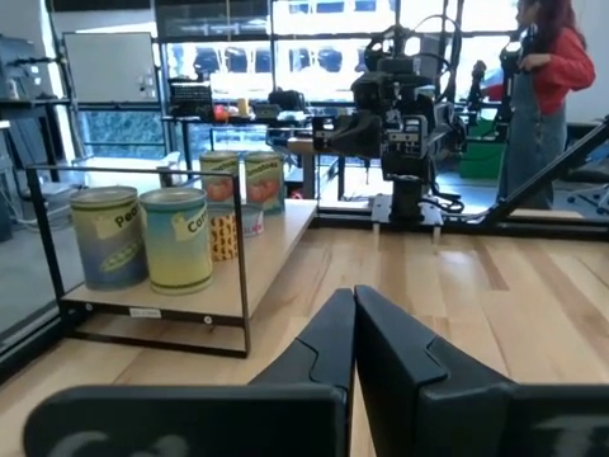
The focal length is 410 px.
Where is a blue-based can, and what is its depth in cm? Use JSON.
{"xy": [175, 205], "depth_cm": 40.4}
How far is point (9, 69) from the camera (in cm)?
366.1
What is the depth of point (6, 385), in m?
0.364
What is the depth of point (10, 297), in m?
2.200
